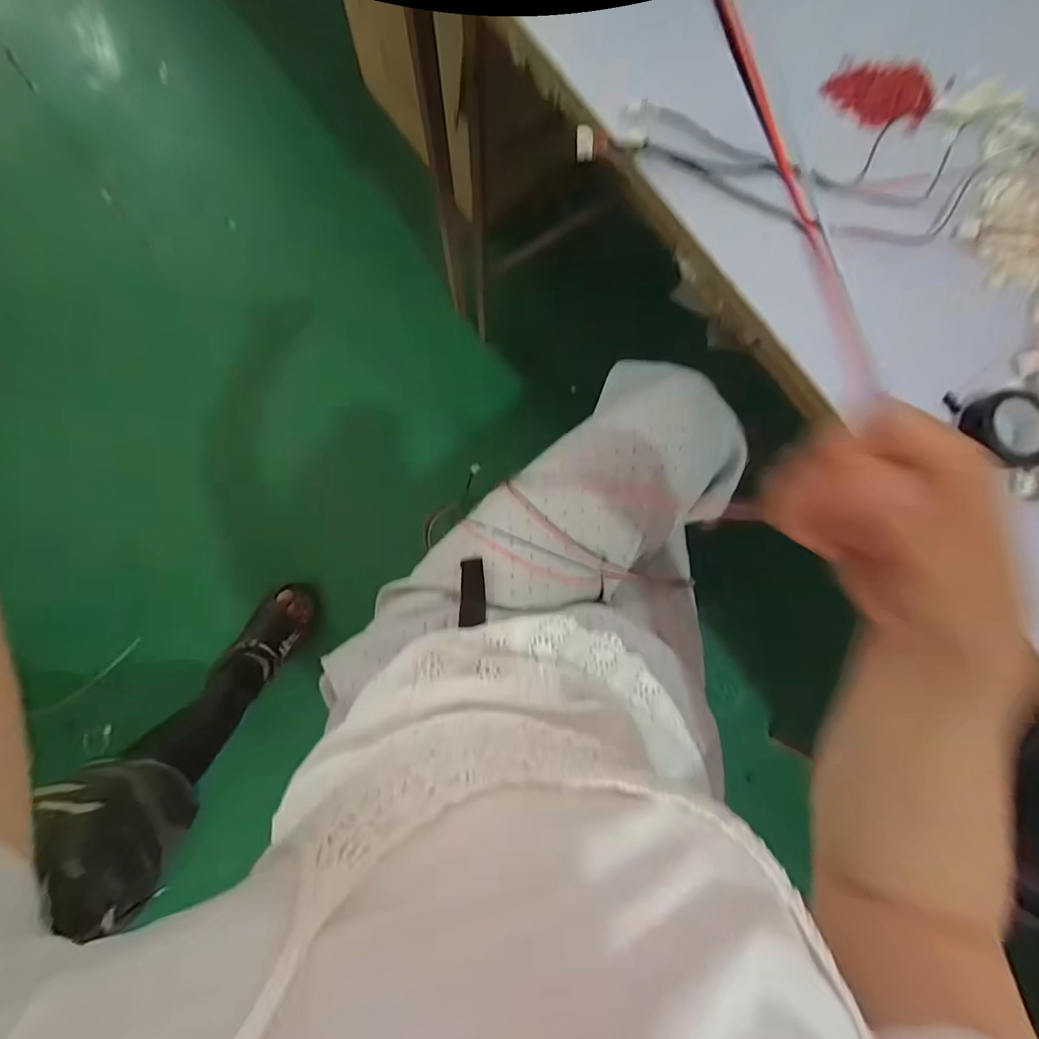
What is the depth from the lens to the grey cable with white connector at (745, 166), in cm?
41.2
